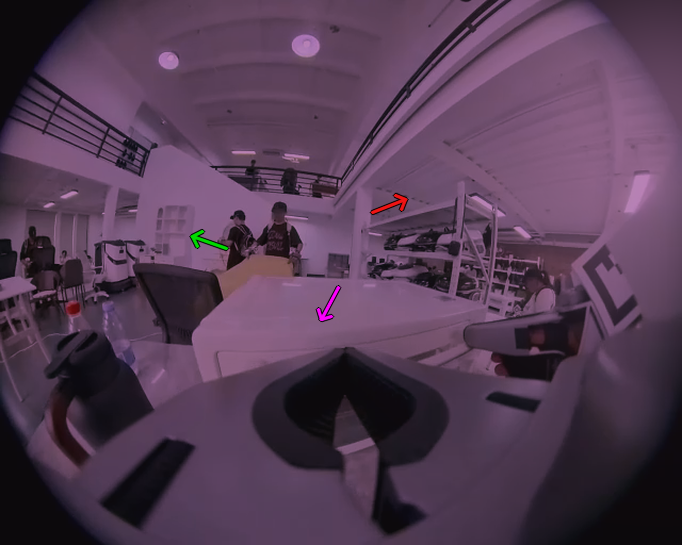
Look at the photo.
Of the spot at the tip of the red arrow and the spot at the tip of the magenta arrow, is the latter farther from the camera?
No.
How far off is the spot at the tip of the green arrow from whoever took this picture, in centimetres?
Approx. 268 centimeters.
